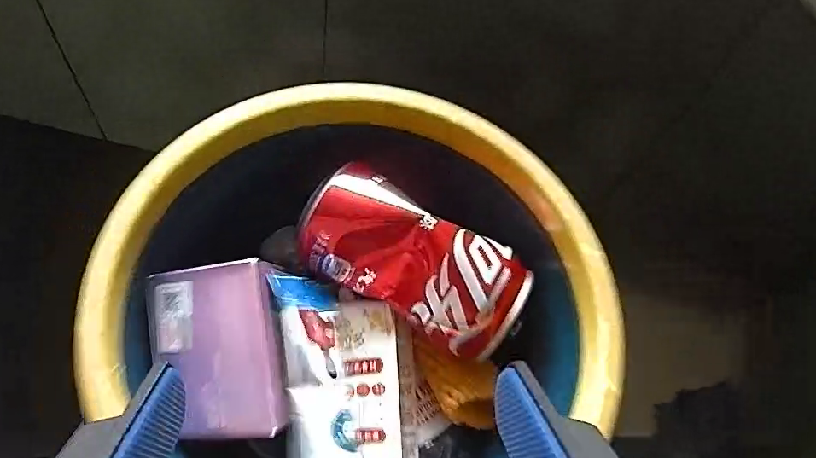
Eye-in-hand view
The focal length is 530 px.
What gripper opening do I need for the red cola can at pixel <459, 283>? Report lengths in centimetres.
=> 4.5cm
Could you tell me how far apart the purple box at pixel <212, 321> and the red cola can at pixel <459, 283> really are? Report lengths in centimetres.
=> 10.9cm
What is the length of the red cola can at pixel <459, 283> at its widest or tallest, whichever is longer? Report lengths in centimetres.
=> 11.1cm
